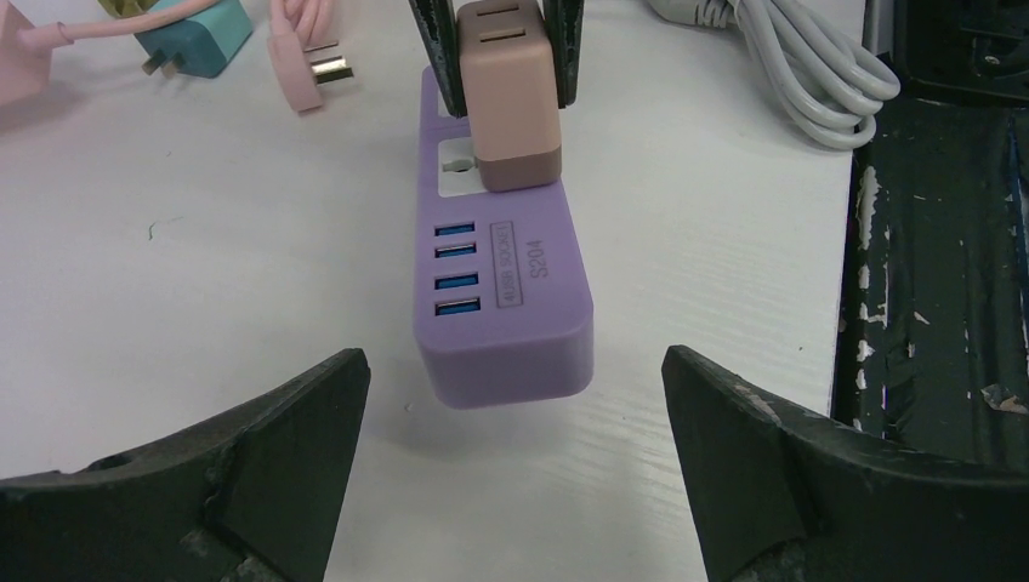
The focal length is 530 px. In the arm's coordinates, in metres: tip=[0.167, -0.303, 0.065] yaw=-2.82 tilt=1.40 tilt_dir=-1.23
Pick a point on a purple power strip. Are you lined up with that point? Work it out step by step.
Purple power strip: at (501, 287)
Going straight down, the gripper lands at: (515, 358)
Error right in the image ≈ -0.003 m
Error up in the image ≈ 0.015 m
Image right, in the arm's axes = (cos(yaw), sin(yaw)) = (cos(-2.82), sin(-2.82)) = (-0.949, -0.316)
Image up, in the arm's axes = (-sin(yaw), cos(yaw)) = (0.316, -0.949)
Move = error right · image right + error up · image up = -0.003 · (-0.949, -0.316) + 0.015 · (0.316, -0.949) = (0.008, -0.013) m
Target = tip + move = (0.167, -0.303) + (0.008, -0.013) = (0.175, -0.316) m
Distance to move = √(0.008² + (-0.013)²) = 0.015 m
Lined up (within 0.02 m)? 0.015 < 0.02, so yes
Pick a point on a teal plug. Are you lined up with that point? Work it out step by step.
Teal plug: at (191, 47)
Going straight down, the gripper lands at: (515, 358)
Error right in the image ≈ -0.180 m
Error up in the image ≈ 0.197 m
Image right, in the arm's axes = (cos(yaw), sin(yaw)) = (cos(-2.82), sin(-2.82)) = (-0.949, -0.316)
Image up, in the arm's axes = (-sin(yaw), cos(yaw)) = (0.316, -0.949)
Move = error right · image right + error up · image up = -0.180 · (-0.949, -0.316) + 0.197 · (0.316, -0.949) = (0.233, -0.130) m
Target = tip + move = (0.167, -0.303) + (0.233, -0.130) = (0.400, -0.433) m
Distance to move = √(0.233² + (-0.130)²) = 0.267 m
Lined up (within 0.02 m)? 0.267 ≥ 0.02, so no
